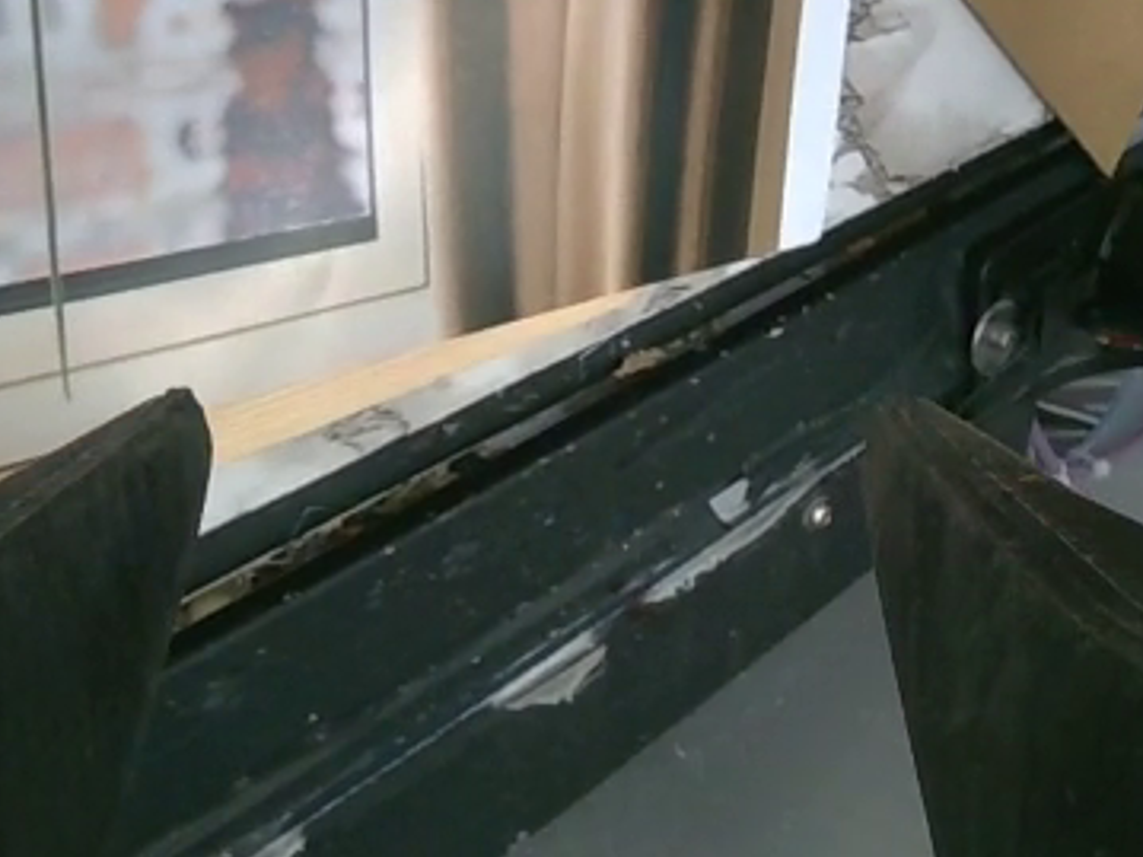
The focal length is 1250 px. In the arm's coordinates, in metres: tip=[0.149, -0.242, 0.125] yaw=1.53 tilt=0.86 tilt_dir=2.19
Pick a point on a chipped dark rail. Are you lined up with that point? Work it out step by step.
Chipped dark rail: at (619, 447)
Going straight down, the gripper lands at: (139, 206)
Gap right in the image ≈ 0.123 m
Gap up in the image ≈ -0.100 m
Image right, in the arm's axes = (cos(yaw), sin(yaw)) = (cos(1.53), sin(1.53)) = (0.041, 0.999)
Image up, in the arm's axes = (-sin(yaw), cos(yaw)) = (-0.999, 0.041)
Move = gap right × image right + gap up × image up = 0.123 × (0.041, 0.999) + (-0.100) × (-0.999, 0.041) = (0.105, 0.119) m
Goal = tip + move = (0.149, -0.242) + (0.105, 0.119) = (0.254, -0.123) m
Length of the move = √(0.105² + 0.119²) = 0.159 m
Lined up (within 0.02 m)? 0.159 ≥ 0.02, so no
